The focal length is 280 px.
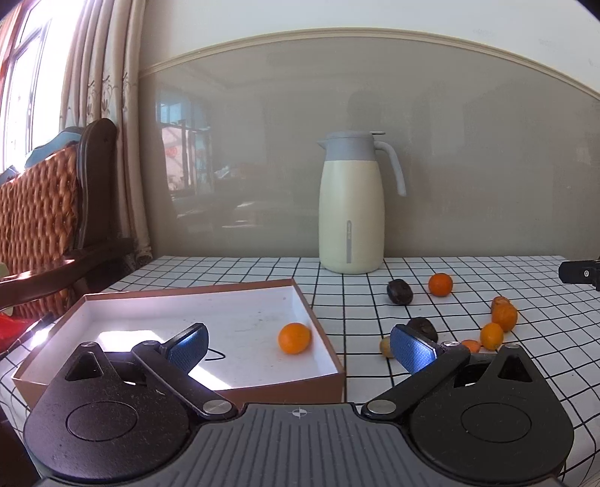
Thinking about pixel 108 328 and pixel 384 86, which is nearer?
pixel 108 328

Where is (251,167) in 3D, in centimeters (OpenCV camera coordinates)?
(-11.5, -21.7, 63.5)

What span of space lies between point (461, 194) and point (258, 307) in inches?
20.89

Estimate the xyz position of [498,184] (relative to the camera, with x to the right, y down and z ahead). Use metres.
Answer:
(0.496, -0.185, 0.556)

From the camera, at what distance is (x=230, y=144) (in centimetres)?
62.6

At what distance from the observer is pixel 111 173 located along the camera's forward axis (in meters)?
0.605

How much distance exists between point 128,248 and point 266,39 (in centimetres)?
63.9

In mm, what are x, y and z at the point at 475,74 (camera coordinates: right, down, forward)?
(437, -460, 482)

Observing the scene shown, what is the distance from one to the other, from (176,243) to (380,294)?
1.812 feet

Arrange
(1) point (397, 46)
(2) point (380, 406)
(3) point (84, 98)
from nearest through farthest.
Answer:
(2) point (380, 406), (1) point (397, 46), (3) point (84, 98)

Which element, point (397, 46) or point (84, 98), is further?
point (84, 98)

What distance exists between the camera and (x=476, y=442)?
0.042 metres

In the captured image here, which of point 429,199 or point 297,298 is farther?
point 429,199

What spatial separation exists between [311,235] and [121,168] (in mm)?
545

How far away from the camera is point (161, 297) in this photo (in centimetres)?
36.1

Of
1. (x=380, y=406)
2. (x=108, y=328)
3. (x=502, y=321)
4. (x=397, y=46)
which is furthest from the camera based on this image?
(x=397, y=46)

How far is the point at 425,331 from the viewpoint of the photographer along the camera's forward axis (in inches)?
11.43

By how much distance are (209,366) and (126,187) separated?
60.7cm

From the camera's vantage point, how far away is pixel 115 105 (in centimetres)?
56.3

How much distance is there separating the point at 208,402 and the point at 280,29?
0.771 meters

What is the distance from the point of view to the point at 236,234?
2.249 feet

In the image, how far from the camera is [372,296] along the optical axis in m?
0.436

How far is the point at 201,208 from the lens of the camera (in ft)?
2.232
